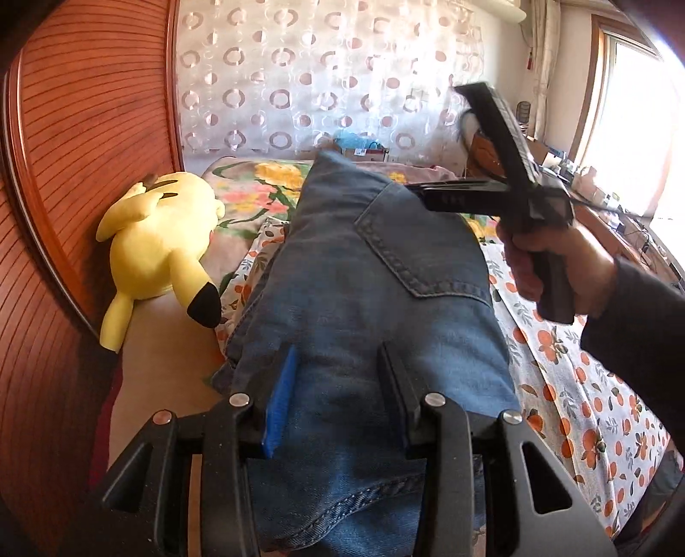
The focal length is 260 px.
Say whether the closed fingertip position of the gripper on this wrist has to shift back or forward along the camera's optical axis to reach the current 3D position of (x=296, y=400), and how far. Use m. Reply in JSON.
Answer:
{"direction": "back", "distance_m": 0.031}

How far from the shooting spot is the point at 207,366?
36.5 centimetres

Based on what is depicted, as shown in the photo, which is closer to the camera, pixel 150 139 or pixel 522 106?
pixel 150 139

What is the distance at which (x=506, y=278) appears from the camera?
0.949 feet

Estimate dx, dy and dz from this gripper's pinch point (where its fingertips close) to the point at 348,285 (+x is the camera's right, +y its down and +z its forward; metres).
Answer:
(0.006, -0.036, 0.002)

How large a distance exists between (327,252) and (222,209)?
2.059 feet

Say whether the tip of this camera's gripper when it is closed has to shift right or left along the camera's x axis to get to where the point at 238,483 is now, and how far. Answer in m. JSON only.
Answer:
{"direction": "left", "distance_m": 0.023}

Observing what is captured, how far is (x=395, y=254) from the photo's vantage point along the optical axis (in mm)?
142

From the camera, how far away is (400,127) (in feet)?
5.519

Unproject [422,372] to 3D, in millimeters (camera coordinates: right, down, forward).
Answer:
(35, 35, 101)

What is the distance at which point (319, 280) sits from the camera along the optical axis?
136 mm

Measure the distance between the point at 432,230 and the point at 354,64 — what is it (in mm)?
1868

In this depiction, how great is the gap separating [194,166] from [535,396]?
2.159 m

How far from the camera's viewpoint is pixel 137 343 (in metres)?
0.369

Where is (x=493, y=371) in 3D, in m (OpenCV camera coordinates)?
(0.076, 0.040, 0.107)

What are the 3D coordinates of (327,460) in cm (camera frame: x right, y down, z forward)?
(-0.3, 6.4, 8.3)

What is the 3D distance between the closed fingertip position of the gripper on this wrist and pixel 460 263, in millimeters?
88

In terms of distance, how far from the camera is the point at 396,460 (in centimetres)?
8.4

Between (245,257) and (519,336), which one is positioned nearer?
(519,336)

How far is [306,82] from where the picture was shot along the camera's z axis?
4.474 ft

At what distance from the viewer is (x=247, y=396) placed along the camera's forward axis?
77 millimetres

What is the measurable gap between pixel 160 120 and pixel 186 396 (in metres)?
0.856

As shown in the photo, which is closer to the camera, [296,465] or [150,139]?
[296,465]

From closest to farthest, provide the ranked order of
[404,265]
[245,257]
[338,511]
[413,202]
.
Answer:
1. [338,511]
2. [404,265]
3. [413,202]
4. [245,257]

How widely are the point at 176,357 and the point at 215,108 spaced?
1.757 meters

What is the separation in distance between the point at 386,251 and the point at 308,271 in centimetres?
4.4

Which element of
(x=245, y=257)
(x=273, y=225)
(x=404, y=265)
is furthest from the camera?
(x=273, y=225)
